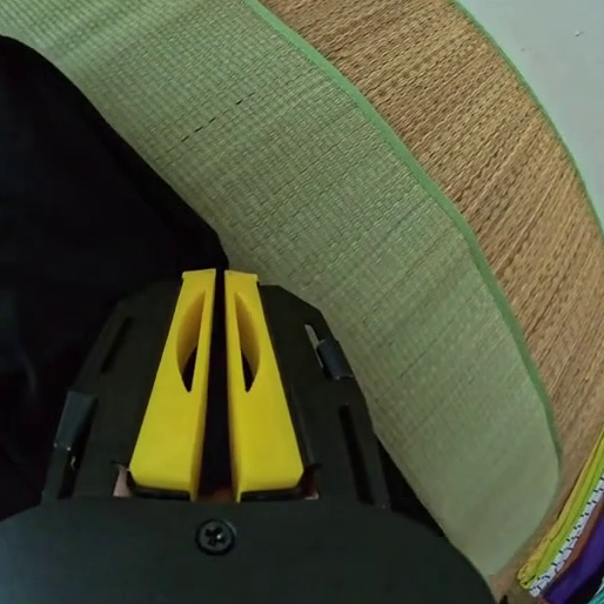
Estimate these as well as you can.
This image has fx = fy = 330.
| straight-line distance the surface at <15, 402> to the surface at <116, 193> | 16.7 cm |
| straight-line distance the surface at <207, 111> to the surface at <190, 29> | 8.7 cm |
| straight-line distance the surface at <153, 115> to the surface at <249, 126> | 7.4 cm |
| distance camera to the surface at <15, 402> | 16.4 cm |
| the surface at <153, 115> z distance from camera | 20.2 cm |
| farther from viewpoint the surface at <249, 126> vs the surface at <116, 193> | The surface at <249, 126> |
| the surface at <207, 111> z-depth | 21.4 cm |
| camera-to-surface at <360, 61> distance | 25.0 cm |
